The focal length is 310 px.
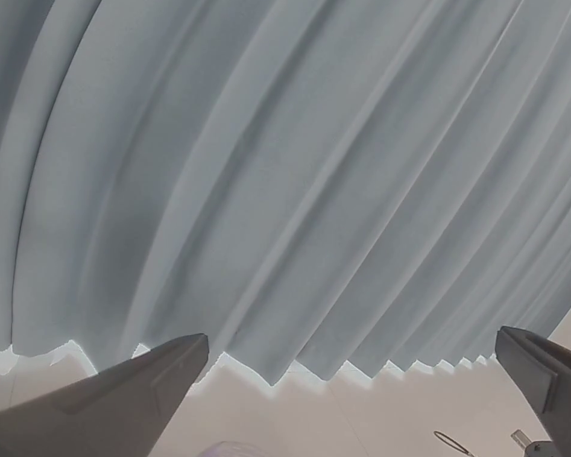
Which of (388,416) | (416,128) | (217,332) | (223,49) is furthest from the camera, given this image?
(388,416)

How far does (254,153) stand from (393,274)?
0.452 meters

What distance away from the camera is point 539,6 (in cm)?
46.2

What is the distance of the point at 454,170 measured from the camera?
63.2 cm

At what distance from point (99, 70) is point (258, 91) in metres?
0.242

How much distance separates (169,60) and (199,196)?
0.222m

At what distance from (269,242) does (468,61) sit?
512 millimetres

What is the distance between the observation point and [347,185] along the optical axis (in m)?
0.612

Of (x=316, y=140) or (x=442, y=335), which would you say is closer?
(x=316, y=140)

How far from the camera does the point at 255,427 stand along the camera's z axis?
689 mm

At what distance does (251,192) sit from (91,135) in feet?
0.857

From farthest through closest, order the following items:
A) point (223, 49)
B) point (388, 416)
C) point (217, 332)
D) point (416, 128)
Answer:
point (388, 416), point (217, 332), point (416, 128), point (223, 49)

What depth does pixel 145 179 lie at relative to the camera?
46.3 centimetres

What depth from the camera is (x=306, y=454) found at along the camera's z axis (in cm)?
67.3

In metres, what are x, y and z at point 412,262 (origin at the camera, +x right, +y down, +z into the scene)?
(0.302, 0.088, 0.715)

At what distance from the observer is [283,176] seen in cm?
51.1

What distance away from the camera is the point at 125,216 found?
1.593 ft

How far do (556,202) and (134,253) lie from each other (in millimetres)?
1291

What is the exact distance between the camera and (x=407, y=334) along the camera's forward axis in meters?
0.900

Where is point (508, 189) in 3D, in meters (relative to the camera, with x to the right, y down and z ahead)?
(0.596, -0.093, 0.701)

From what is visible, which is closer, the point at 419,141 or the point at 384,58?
the point at 384,58

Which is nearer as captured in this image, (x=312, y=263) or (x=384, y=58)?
(x=384, y=58)

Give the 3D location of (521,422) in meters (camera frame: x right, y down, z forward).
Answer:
(0.994, 0.927, 1.049)
